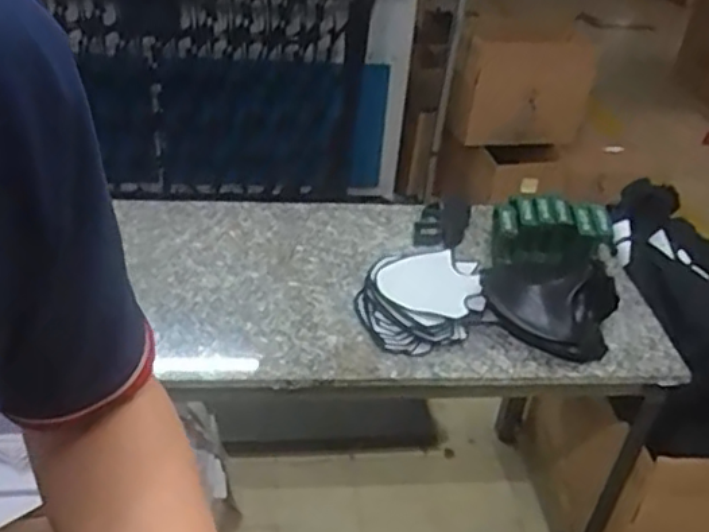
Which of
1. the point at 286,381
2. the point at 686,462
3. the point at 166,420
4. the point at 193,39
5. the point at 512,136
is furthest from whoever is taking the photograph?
the point at 512,136

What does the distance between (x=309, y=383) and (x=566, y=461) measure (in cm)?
86.3

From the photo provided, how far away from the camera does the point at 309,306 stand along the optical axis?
133.4 centimetres

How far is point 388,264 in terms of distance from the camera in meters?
1.403

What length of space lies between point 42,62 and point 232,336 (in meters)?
1.018

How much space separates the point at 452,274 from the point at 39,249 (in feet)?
3.769

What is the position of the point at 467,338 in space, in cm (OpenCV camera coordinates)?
(18.9, 12.3, 127.6)

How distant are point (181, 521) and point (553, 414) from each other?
5.149 ft

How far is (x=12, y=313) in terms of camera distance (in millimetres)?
266

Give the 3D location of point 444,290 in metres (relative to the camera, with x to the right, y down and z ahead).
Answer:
(0.157, 0.043, 1.325)

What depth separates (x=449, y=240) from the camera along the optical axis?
1546 millimetres

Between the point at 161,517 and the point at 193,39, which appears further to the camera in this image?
the point at 193,39

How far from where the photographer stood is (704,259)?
5.031 feet

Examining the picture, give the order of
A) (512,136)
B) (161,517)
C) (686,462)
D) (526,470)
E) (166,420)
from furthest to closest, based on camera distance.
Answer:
1. (512,136)
2. (526,470)
3. (686,462)
4. (166,420)
5. (161,517)

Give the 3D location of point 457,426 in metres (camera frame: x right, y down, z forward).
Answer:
(0.275, 0.427, 2.017)

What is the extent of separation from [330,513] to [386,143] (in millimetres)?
1306

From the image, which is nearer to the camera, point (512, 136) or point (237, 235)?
point (237, 235)

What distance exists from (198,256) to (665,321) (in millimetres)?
875

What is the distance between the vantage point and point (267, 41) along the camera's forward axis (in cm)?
220.9

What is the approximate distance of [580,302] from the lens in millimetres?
1258

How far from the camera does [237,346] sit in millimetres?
1224

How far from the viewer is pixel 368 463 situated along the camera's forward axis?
6.396 feet

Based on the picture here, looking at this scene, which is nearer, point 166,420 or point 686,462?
point 166,420
